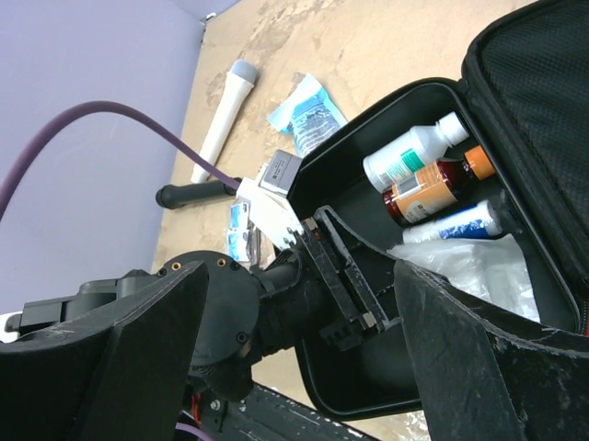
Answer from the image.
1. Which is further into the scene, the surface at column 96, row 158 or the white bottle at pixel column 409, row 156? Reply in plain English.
The more distant is the surface at column 96, row 158.
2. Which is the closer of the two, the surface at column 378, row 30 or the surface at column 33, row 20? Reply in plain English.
It's the surface at column 378, row 30.
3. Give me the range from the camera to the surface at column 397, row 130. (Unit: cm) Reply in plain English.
36.2 cm or so.
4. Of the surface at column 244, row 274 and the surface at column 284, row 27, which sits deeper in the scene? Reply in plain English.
The surface at column 284, row 27.
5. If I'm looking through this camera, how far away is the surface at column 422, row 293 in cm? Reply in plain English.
It's about 11.2 cm away.
